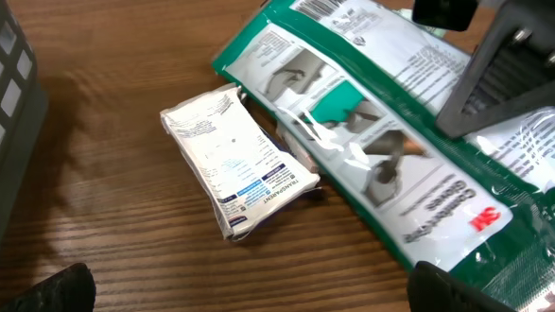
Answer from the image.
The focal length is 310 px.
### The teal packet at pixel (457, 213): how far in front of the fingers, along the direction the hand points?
Close to 3 inches.

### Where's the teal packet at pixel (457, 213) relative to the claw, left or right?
My answer: right.

